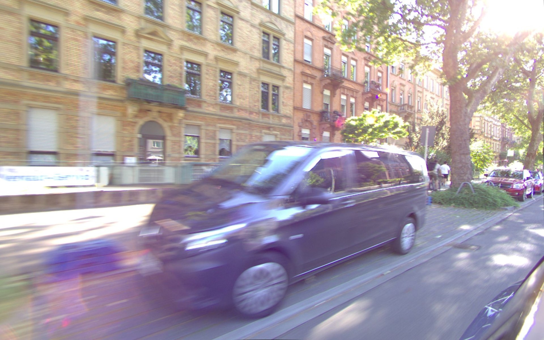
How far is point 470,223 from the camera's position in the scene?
7825mm

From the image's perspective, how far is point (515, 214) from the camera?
9149mm

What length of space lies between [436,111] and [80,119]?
3092 cm

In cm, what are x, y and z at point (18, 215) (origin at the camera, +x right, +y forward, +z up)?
(-587, 661, -110)

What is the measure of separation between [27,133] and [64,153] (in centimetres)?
147

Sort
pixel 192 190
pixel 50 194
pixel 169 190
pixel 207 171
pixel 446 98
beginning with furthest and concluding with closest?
1. pixel 446 98
2. pixel 50 194
3. pixel 207 171
4. pixel 169 190
5. pixel 192 190

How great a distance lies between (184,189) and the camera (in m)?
3.47

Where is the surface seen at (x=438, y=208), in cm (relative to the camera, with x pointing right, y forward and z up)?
(593, 981, -140)

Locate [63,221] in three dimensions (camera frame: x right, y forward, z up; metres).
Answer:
(-4.48, 6.15, -1.16)

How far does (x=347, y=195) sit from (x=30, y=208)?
7958 mm

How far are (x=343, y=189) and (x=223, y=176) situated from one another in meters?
1.67

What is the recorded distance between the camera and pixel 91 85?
144 inches

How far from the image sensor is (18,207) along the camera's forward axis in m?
7.01

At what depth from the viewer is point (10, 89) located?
11289 millimetres

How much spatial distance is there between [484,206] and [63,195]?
45.2ft

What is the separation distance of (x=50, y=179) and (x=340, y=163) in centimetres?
774

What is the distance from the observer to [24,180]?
7.08 meters

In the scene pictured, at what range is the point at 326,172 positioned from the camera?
4.28 metres

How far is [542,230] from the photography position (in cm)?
699

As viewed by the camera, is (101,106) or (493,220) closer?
(493,220)

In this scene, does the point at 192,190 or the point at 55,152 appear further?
the point at 55,152

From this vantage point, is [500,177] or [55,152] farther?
[500,177]

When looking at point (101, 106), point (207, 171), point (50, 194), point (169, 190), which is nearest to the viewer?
point (169, 190)
